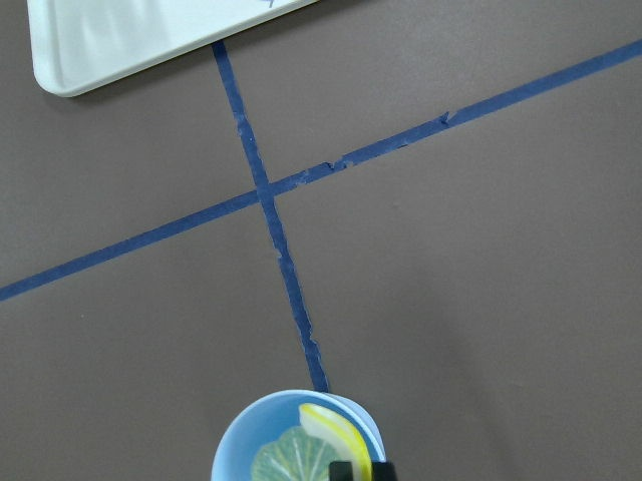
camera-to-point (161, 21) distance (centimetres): 37
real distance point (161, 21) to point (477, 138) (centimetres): 26
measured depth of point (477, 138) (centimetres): 30
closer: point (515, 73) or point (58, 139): point (515, 73)
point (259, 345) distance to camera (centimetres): 30
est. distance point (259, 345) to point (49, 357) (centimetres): 16
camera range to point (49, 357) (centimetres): 33
